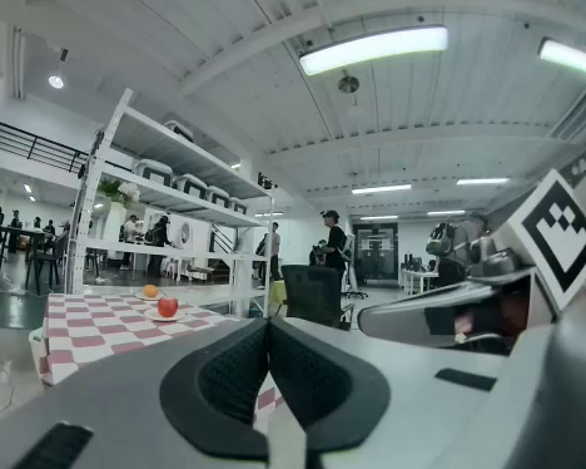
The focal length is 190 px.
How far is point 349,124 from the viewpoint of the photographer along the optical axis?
2.485 m

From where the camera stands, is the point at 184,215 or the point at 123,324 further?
the point at 184,215

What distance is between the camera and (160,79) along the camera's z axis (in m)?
1.325

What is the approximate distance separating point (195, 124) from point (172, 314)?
7.552 feet

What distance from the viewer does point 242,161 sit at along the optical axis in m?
2.872

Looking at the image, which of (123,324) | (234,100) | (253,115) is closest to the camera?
(123,324)

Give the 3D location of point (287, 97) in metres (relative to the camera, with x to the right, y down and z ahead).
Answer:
(-0.029, -1.661, 1.987)

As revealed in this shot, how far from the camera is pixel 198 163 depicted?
5.061 feet

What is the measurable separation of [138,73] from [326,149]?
2679 millimetres

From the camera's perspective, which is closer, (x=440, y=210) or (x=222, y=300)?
(x=222, y=300)

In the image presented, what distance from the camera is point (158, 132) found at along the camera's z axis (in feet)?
3.322

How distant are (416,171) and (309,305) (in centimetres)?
394.0

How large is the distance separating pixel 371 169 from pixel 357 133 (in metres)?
1.364

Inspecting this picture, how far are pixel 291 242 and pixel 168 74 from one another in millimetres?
5258

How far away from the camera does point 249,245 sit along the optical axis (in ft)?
9.077

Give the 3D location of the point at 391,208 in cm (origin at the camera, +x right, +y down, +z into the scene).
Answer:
(327.1, -83.2, 599.1)

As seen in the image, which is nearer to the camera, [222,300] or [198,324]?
[198,324]

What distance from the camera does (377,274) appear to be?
6.368 metres

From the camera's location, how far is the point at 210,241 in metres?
4.453

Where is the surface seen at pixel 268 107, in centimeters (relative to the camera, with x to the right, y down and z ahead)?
(-28.0, -164.9, 214.8)

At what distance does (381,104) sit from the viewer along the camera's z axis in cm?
202.7

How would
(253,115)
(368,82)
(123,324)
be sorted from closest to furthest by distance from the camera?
1. (123,324)
2. (368,82)
3. (253,115)

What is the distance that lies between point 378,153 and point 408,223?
4.031 m
